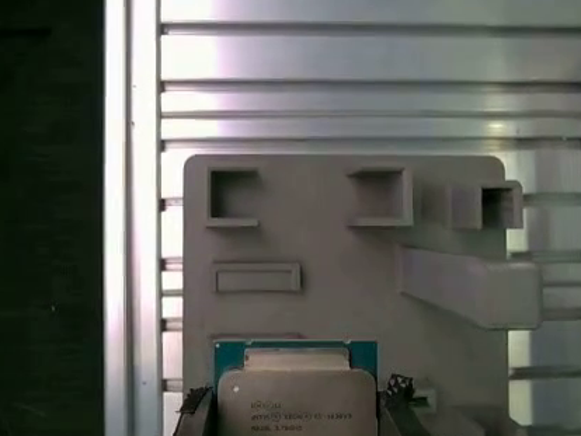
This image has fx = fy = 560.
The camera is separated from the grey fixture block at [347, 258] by 37.3 cm.
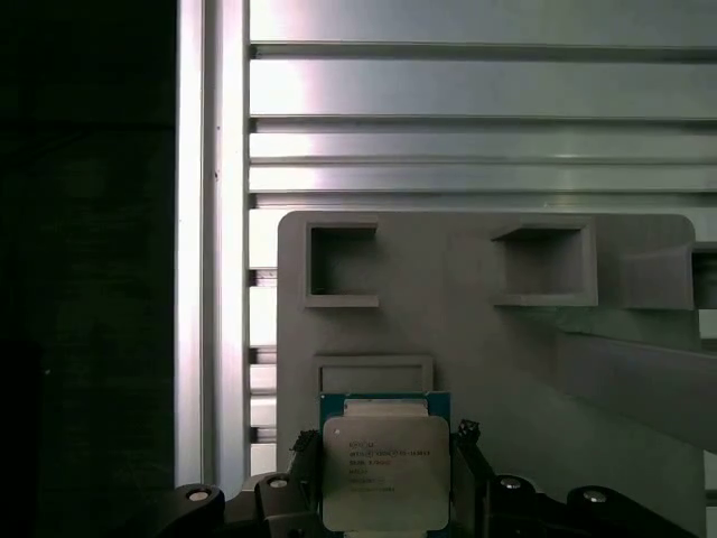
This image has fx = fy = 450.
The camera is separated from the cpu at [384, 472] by 14.8 cm.
